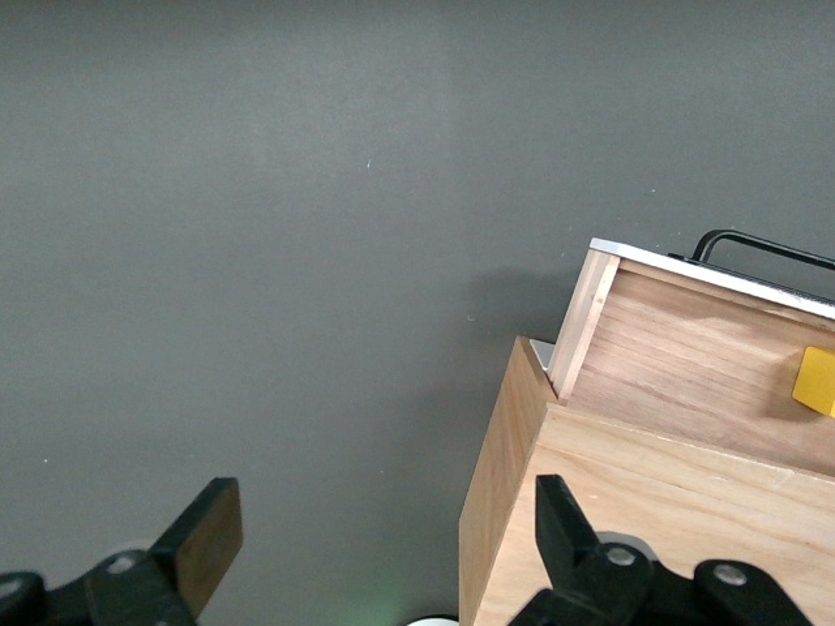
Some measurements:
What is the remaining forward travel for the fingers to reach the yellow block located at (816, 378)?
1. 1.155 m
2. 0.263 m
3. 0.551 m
2
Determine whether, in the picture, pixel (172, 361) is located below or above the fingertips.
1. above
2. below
1
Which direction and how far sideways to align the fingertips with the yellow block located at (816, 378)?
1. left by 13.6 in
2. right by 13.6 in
2
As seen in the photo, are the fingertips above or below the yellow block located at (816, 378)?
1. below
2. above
1
